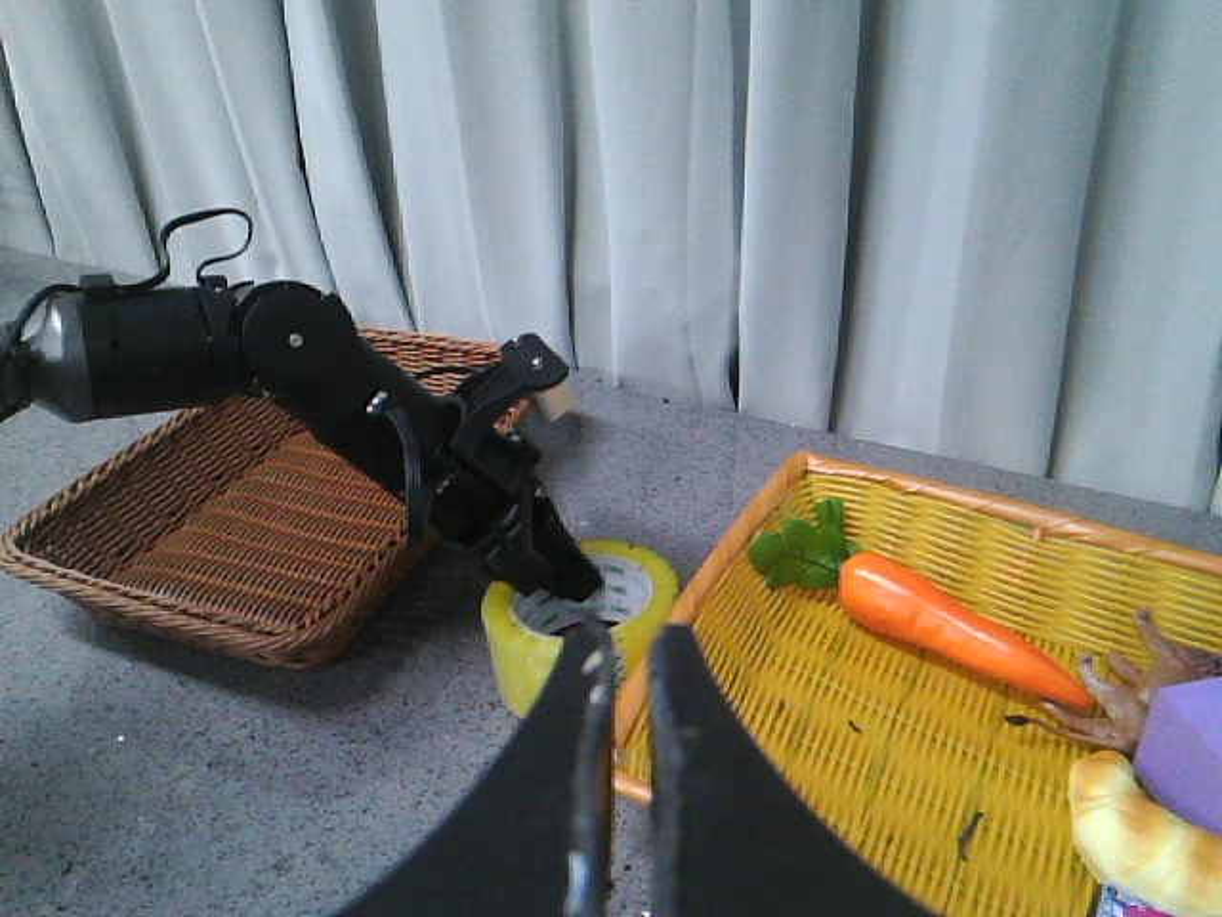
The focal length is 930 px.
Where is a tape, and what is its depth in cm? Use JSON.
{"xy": [524, 625], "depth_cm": 50.3}
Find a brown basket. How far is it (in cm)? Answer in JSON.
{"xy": [226, 535], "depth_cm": 64.7}
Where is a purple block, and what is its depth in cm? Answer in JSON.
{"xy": [1177, 763], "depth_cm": 42.7}
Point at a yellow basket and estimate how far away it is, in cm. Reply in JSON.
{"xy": [898, 746], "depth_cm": 48.3}
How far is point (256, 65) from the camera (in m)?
0.812
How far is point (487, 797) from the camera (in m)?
0.076
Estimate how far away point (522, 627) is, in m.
0.501
